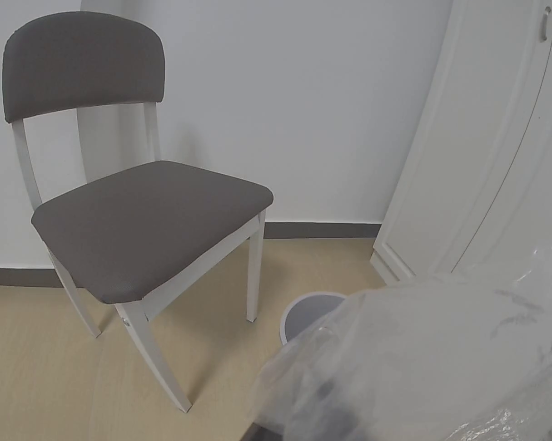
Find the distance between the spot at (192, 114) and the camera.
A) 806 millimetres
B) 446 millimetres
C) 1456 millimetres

A)

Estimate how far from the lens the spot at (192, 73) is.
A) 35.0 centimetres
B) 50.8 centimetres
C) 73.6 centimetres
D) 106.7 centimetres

C)

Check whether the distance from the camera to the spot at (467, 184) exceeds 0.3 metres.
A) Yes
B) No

A)

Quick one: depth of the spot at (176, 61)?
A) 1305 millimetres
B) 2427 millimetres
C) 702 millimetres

C)

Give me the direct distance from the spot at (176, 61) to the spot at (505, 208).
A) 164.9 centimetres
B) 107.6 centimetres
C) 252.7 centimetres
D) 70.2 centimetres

B)

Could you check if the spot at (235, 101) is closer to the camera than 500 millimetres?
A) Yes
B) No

B)

